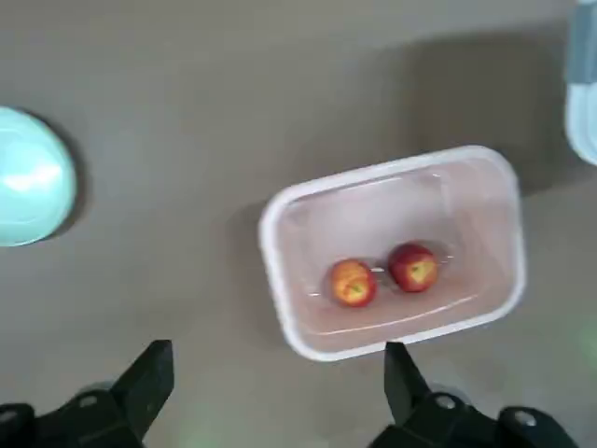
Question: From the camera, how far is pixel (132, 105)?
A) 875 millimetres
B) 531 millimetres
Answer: B

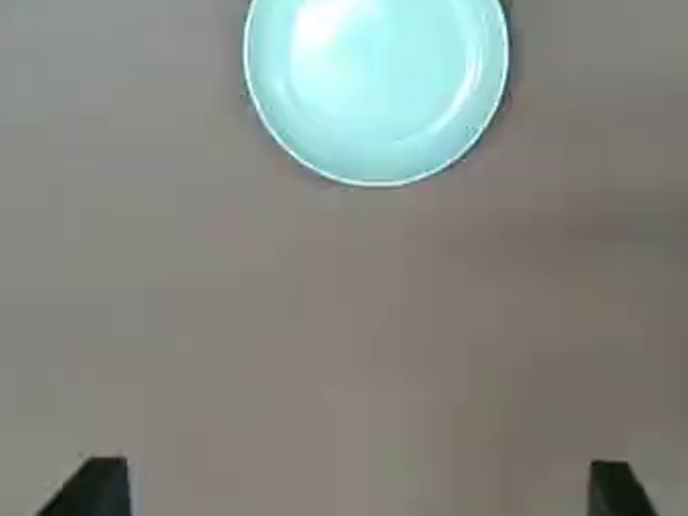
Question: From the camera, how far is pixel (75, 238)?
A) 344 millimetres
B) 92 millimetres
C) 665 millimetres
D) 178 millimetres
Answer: C

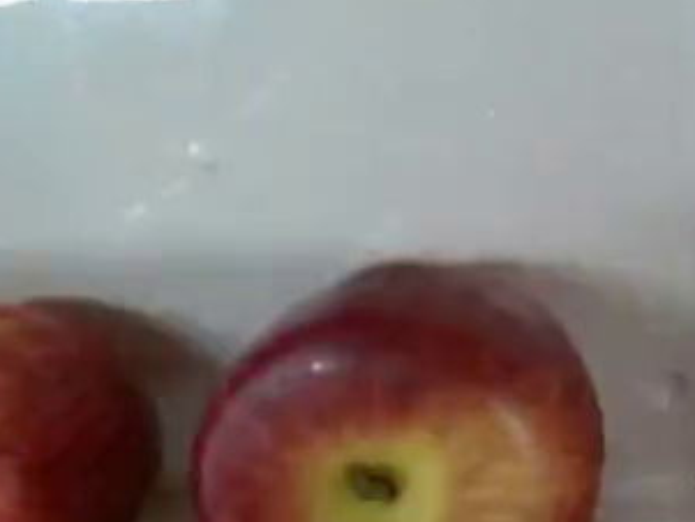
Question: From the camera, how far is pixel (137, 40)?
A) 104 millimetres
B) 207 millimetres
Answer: B

